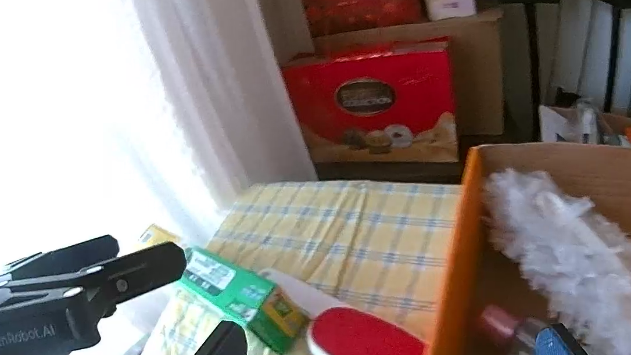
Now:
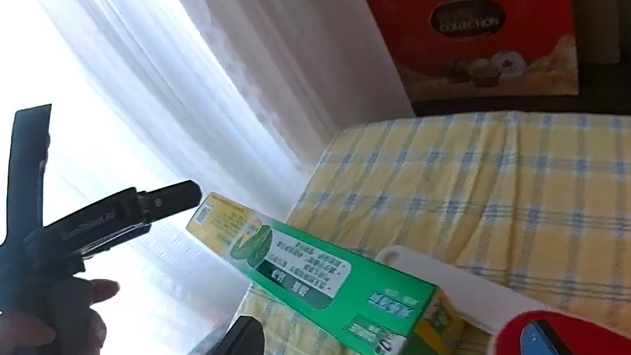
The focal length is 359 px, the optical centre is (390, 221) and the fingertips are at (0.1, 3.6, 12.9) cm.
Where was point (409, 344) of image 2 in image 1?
[260, 316]
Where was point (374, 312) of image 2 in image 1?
[243, 297]
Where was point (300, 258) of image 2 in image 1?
[207, 268]
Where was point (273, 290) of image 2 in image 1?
[190, 286]
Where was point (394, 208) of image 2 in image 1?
[275, 244]
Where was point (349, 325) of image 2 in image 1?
[229, 304]
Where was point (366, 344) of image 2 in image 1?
[237, 314]
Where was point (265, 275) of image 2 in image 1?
[186, 277]
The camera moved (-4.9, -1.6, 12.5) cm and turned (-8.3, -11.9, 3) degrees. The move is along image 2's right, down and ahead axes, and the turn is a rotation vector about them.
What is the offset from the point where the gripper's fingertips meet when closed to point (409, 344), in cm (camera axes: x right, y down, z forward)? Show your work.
Same point in image 1: (260, 316)
Lens distortion: small
Without the rotation = (260, 316) rotated by (8.3, 11.9, -3) degrees = (345, 263)
Disparity in y = 263 − 344 = -81 px
Pixels from centre = 263 − 221 = 42 px
Depth = (focal length × move down − pixels from centre × move ahead) / disparity = (359 × (-1.6) − 42 × 12.5) / (-81) = (-574.4 − 525) / (-81) = -1099.4 / (-81) = 13.6 cm
Right of the camera ≈ 0.8 cm
Down from the camera ≈ 4.9 cm
From the fingertips = (right, down, depth) − fingertips = (0.8, 4.9, 13.6) − (0.1, 3.6, 12.9) = (0.7, 1.3, 0.7) cm
Would the fingertips close on that exact spot? maybe
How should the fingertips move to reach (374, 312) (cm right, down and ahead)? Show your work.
Same point in image 1: (243, 297)
Lens distortion: too large to triangulate
Estimated depth ≈ 15.5 cm
Right of the camera = (x − centre x) × depth / focal length = (374 − 390) × 15.5 / 359 = -0.7 cm
Down from the camera = (y − centre y) × depth / focal length = (312 − 221) × 15.5 / 359 = 3.9 cm
From the fingertips = (right, down, depth) − fingertips = (-0.7, 3.9, 15.5) − (0.1, 3.6, 12.9) = (-0.8, 0.3, 2.6) cm
Would the fingertips close on that exact spot? no
